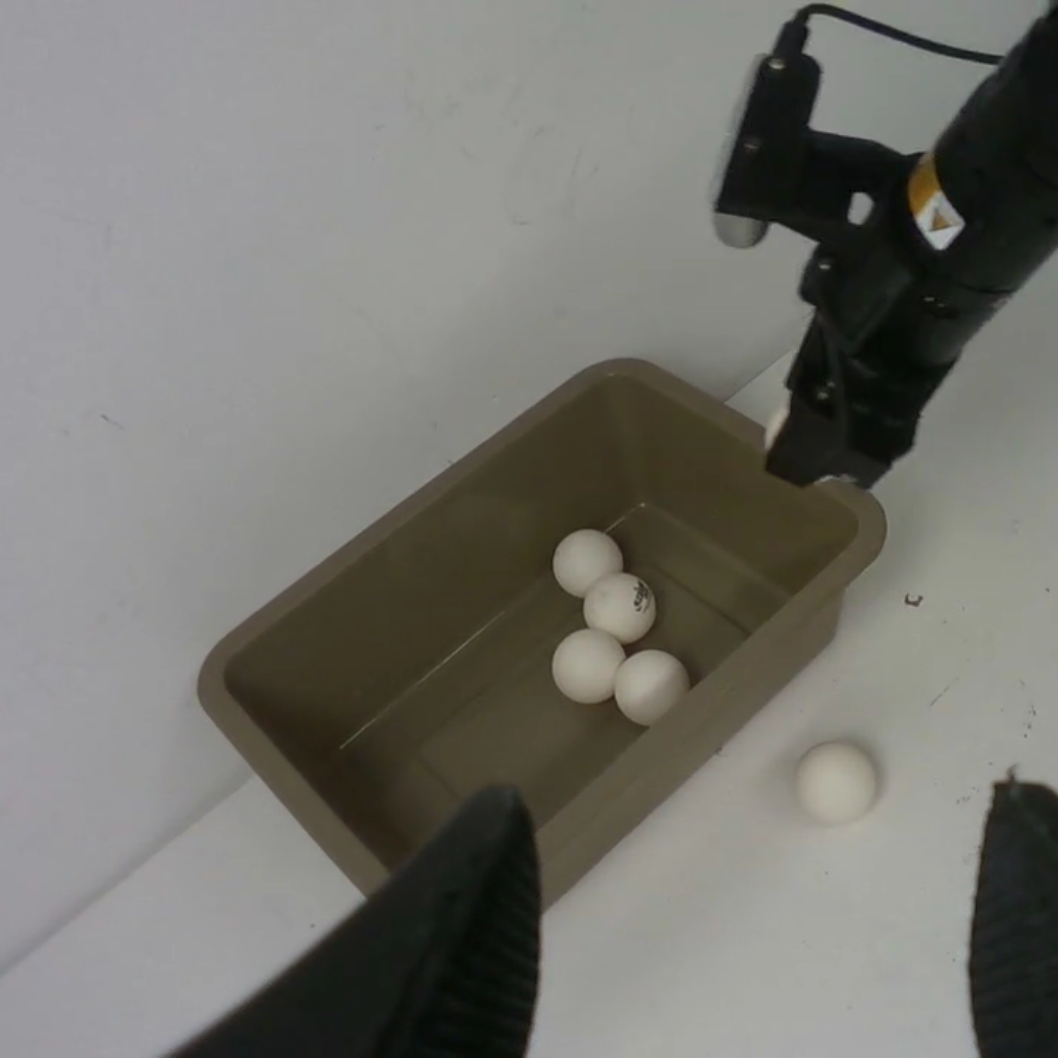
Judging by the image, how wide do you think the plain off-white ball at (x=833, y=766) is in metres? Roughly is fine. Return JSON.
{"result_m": 0.04}
